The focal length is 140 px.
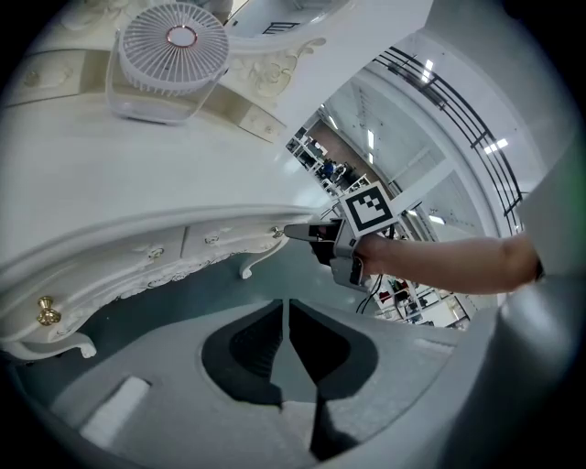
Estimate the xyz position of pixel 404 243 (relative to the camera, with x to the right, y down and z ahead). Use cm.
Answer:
(16.9, 1.4, 17.3)

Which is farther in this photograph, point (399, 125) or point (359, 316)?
point (399, 125)

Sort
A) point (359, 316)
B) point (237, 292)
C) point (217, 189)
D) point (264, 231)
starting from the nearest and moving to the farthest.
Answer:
point (359, 316), point (217, 189), point (264, 231), point (237, 292)

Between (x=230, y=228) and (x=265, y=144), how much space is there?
331mm

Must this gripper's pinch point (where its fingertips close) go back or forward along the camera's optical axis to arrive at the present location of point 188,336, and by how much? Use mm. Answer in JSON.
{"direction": "back", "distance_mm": 60}

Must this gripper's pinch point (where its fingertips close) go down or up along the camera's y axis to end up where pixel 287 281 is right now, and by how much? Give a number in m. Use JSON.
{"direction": "down", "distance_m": 0.378}

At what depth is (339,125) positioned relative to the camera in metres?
4.323

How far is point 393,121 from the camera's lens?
2190mm

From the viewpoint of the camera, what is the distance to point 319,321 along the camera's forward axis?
72mm

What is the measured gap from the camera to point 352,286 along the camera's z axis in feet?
0.654

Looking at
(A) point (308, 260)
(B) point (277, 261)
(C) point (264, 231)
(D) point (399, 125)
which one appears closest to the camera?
(C) point (264, 231)

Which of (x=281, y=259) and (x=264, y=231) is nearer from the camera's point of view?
(x=264, y=231)

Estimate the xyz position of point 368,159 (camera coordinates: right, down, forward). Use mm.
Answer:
(2822, -2714, 4320)

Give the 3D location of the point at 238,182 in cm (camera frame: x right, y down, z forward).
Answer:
(-7.5, -7.3, 18.4)

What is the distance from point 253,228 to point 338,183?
5.268 meters

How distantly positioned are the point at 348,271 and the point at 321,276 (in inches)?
60.70

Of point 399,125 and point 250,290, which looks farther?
point 399,125

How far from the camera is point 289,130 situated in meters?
0.632

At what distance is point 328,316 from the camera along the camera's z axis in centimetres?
7.6

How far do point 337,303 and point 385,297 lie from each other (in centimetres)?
165.8

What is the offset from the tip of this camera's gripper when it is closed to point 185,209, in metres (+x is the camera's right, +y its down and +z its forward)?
(-0.103, -0.076, -0.004)

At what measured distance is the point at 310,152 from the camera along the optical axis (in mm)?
4832

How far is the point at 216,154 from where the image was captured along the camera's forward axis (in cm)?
18.5

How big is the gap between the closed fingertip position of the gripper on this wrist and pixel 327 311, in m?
0.032

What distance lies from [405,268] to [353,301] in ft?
6.816

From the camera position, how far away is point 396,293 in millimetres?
2137

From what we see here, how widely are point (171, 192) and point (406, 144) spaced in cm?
421.9
